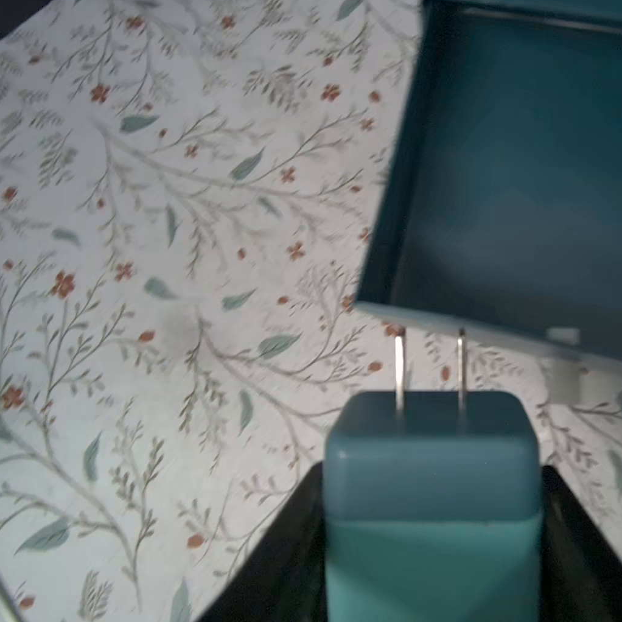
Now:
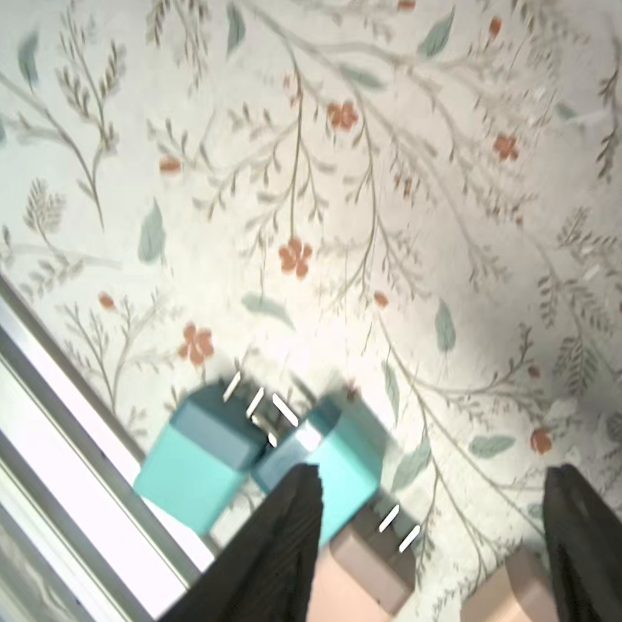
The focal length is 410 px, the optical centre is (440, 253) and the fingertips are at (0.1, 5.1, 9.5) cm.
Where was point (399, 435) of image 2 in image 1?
out of view
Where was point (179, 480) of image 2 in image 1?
out of view
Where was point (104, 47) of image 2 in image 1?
[148, 443]
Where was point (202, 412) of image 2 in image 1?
out of view
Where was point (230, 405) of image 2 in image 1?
out of view
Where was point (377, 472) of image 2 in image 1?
out of view
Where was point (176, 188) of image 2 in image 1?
[200, 561]
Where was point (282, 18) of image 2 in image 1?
[281, 395]
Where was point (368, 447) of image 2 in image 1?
out of view
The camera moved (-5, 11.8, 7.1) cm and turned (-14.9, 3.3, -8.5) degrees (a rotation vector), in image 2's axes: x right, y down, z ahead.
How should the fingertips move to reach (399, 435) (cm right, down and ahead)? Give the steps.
In image 1: out of view, so can't triangulate
Depth ≈ 21.1 cm
Right of the camera ≈ -2.1 cm
Down from the camera ≈ 8.8 cm
Offset = (right, down, depth) − fingertips = (-2.1, 8.8, 21.1) − (0.1, 5.1, 9.5) = (-2.2, 3.7, 11.6) cm
Between the fingers? no
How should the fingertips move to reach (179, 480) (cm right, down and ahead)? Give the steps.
In image 1: out of view, so can't triangulate
Depth ≈ 18.1 cm
Right of the camera ≈ -11.6 cm
Down from the camera ≈ 9.4 cm
Offset = (right, down, depth) − fingertips = (-11.6, 9.4, 18.1) − (0.1, 5.1, 9.5) = (-11.7, 4.3, 8.6) cm
Between the fingers? no
